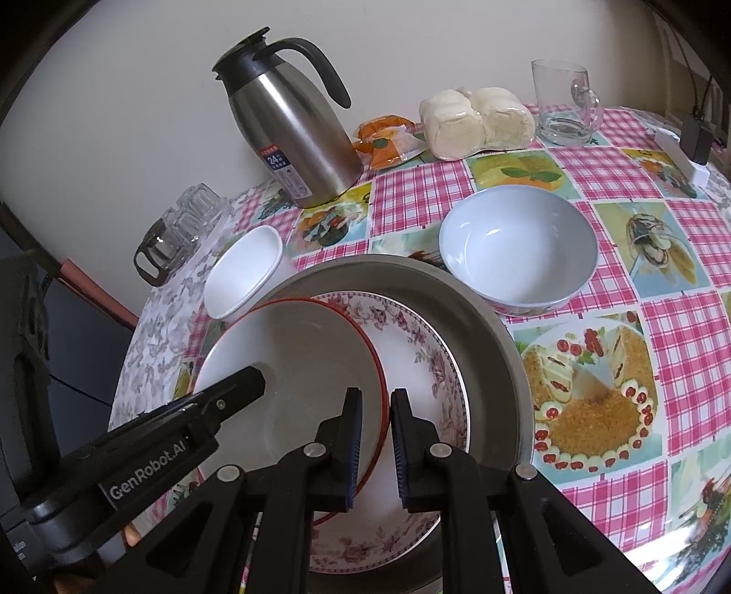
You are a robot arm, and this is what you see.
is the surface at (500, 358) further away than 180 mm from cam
Nope
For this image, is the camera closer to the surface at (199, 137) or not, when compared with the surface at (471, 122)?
Nope
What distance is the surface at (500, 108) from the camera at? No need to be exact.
Roughly 232 mm from the viewpoint.
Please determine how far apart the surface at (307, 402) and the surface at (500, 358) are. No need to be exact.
approx 102 mm
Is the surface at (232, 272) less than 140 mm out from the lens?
Nope
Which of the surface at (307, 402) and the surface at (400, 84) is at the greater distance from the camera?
It would be the surface at (400, 84).
